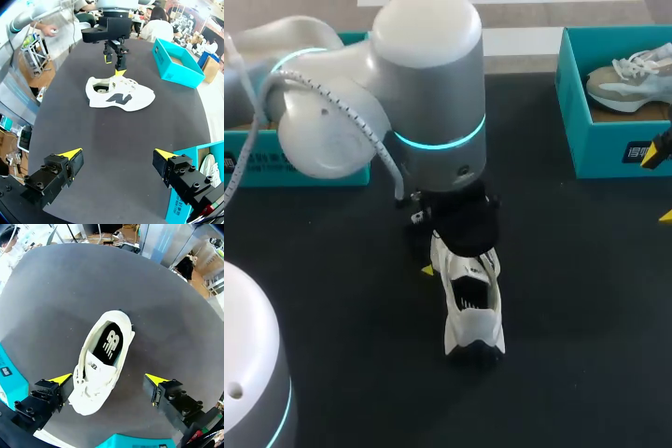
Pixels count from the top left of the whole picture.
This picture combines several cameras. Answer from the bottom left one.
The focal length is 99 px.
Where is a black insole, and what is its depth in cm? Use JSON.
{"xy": [109, 343], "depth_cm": 21.8}
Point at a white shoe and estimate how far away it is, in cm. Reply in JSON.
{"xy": [102, 364], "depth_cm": 15.0}
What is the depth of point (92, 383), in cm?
17.4
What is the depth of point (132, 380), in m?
0.252
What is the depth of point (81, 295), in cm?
26.7
